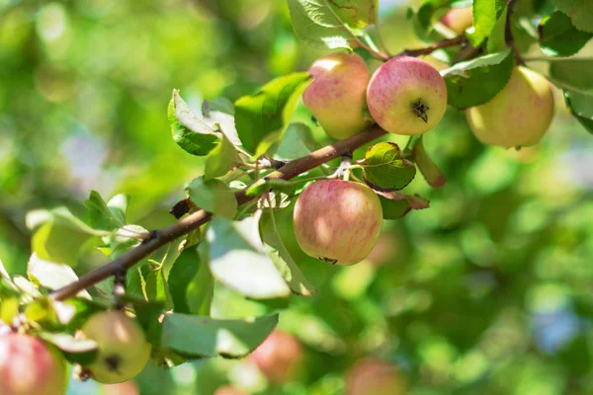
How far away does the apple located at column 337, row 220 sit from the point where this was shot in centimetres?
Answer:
~71.2 centimetres
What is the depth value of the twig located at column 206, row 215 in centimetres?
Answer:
~70.3 centimetres
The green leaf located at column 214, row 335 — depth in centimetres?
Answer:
~65.0 centimetres
